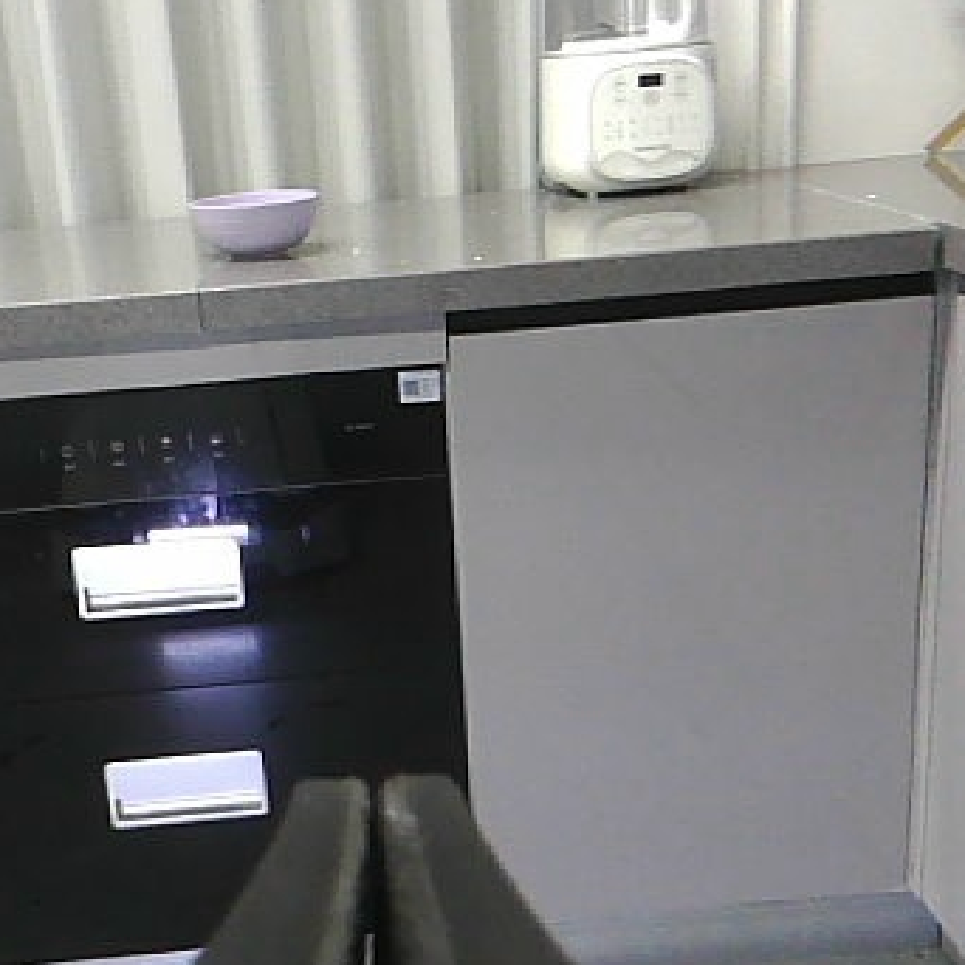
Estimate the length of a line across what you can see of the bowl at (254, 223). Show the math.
Physical size ~ 12.1 cm
Edges: (195, 230), (313, 217)
Size in the image = sqrt((313 - 195)**2 + (230 - 217)**2) = 119 px
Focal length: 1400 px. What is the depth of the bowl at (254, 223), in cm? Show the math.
Distance = focal length * physical size / size in the image = 1400 * 12.1 / 119 = 142.4 cm
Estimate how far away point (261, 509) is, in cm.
137.8
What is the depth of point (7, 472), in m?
1.35
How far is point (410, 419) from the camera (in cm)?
135.0
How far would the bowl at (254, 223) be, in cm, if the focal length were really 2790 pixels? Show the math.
Distance = focal length * physical size / size in the image = 2790 * 12.1 / 119 = 283.7 cm
